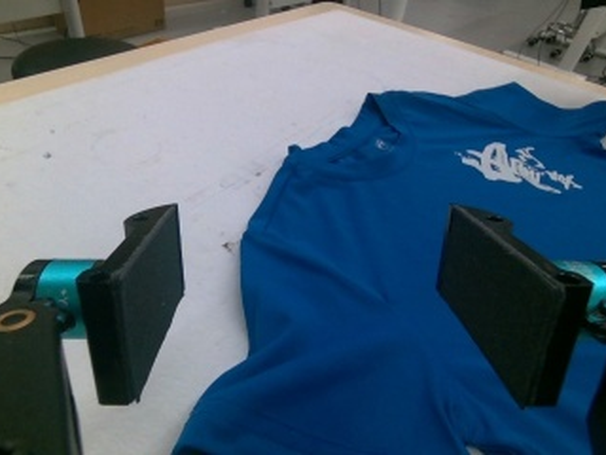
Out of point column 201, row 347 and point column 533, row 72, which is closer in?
Point column 201, row 347
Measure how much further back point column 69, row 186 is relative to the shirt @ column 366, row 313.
Approx. 4.9 cm
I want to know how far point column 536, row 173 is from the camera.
Approx. 34.3 cm
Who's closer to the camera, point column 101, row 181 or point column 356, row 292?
Point column 356, row 292
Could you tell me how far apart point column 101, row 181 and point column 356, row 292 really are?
Approx. 18.3 cm
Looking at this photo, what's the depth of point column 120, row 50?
Approx. 97.9 cm
